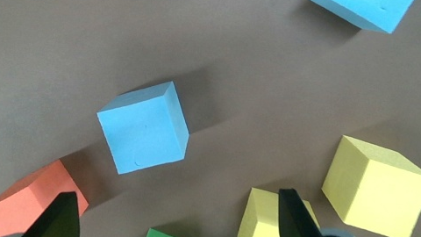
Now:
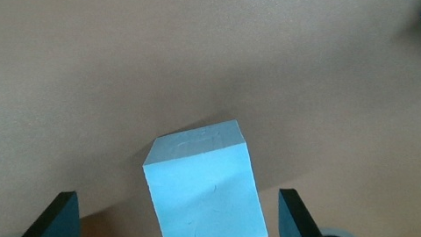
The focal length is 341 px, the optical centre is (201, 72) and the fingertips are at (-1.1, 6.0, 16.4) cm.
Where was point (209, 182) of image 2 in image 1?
[142, 122]
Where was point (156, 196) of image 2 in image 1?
[107, 132]
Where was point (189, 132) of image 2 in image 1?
[138, 90]
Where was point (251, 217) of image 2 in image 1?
[171, 145]
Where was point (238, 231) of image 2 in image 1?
[163, 155]
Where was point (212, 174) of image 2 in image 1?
[144, 117]
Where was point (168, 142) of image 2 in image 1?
[121, 98]
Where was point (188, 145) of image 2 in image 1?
[131, 99]
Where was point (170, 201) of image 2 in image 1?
[117, 136]
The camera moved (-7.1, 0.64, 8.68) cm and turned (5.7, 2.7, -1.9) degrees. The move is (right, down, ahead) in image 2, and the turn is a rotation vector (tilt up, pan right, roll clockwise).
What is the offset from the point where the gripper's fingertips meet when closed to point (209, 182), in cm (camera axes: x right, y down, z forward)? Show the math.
Match in image 1: (142, 122)
Lens distortion: small
Without the rotation = (142, 122) rotated by (-5.7, -2.7, 1.9) degrees = (122, 156)
Disparity in x = 122 − 209 = -87 px
Pixels from centre = 122 − 201 = -79 px
Depth = (focal length × move right − pixels from centre × move ahead) ÷ disparity = (341 × (-7.1) − (-79) × 8.68) ÷ (-87) = (-2421.1 − (-685.72)) ÷ (-87) = -1735.38 ÷ (-87) = 19.9 cm
Right of the camera = (x − centre x) × depth ÷ focal length = (209 − 201) × 19.9 ÷ 341 = 0.5 cm
Down from the camera = (y − centre y) × depth ÷ focal length = (182 − 72) × 19.9 ÷ 341 = 6.4 cm
From the fingertips = (right, down, depth) − fingertips = (0.5, 6.4, 19.9) − (-1.1, 6.0, 16.4) = (1.6, 0.4, 3.5) cm
Between the fingers? no
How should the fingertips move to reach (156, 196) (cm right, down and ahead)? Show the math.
Match in image 1: (107, 132)
Lens distortion: small
Without the rotation = (107, 132) rotated by (-5.7, -2.7, 1.9) degrees = (85, 165)
Disparity in x = 85 − 156 = -71 px
Pixels from centre = 85 − 201 = -116 px
Depth = (focal length × move right − pixels from centre × move ahead) ÷ disparity = (341 × (-7.1) − (-116) × 8.68) ÷ (-71) = (-2421.1 − (-1006.88)) ÷ (-71) = -1414.22 ÷ (-71) = 19.9 cm
Right of the camera = (x − centre x) × depth ÷ focal length = (156 − 201) × 19.9 ÷ 341 = -2.6 cm
Down from the camera = (y − centre y) × depth ÷ focal length = (196 − 72) × 19.9 ÷ 341 = 7.2 cm
From the fingertips = (right, down, depth) − fingertips = (-2.6, 7.2, 19.9) − (-1.1, 6.0, 16.4) = (-1.5, 1.2, 3.5) cm
Between the fingers? no
